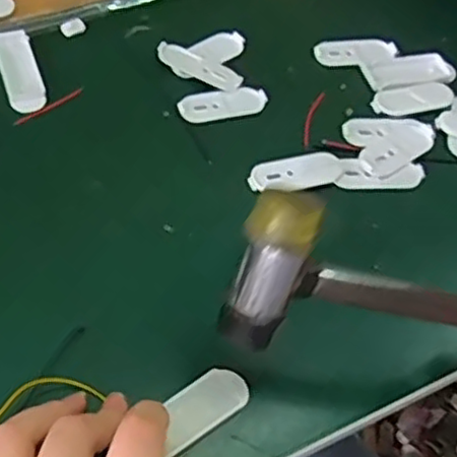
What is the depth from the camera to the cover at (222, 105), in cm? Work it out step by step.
Edge pixels: (178, 112), (267, 97)
Real size parallel to the image plane: about 5.0 cm
Apparent size = sqrt((267 - 178)^2 + (112 - 97)^2) = 90 px
Focal length: about 680 px
Distance = focal length * real size / apparent size = 680 * 5.0 / 90 = 37.8 cm
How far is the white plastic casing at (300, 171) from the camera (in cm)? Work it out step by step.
Edge pixels: (247, 184), (341, 164)
Real size parallel to the image plane: about 5.0 cm
Apparent size = sqrt((341 - 247)^2 + (184 - 164)^2) = 96 px
Distance = focal length * real size / apparent size = 680 * 5.0 / 96 = 35.4 cm
